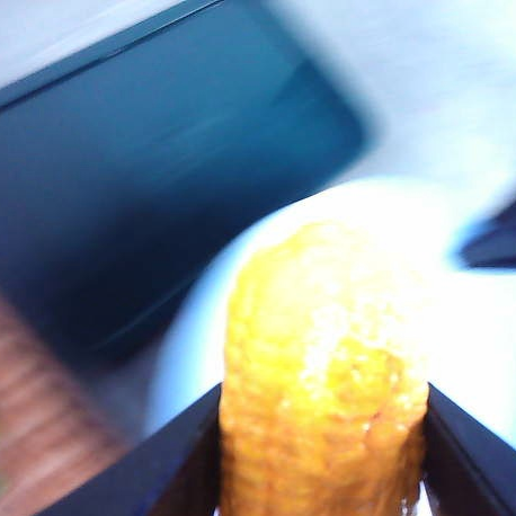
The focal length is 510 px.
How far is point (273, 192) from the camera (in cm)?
35.8
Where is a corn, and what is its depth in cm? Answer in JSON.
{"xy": [322, 405], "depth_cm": 8.5}
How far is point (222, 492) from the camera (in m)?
0.10
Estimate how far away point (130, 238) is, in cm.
30.9
